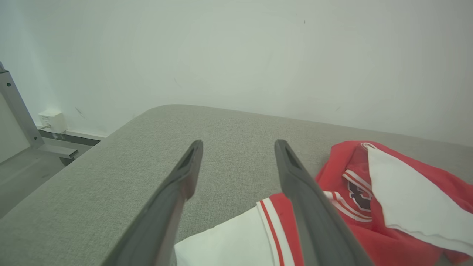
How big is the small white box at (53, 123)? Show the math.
True span: about 10.4 cm
Endpoints: (49, 110), (57, 133)
Span in the image = sqrt((57 - 49)^2 + (133 - 110)^2) = 24 px
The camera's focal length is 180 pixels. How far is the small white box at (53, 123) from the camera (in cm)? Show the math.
Depth = focal length * true span / span in the image = 180 * 10.4 / 24 = 78.0 cm
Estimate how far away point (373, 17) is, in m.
0.482
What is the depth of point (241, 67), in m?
0.586
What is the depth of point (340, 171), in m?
0.249
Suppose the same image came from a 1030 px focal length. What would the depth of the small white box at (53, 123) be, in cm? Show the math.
Depth = focal length * true span / span in the image = 1030 * 10.4 / 24 = 446.3 cm
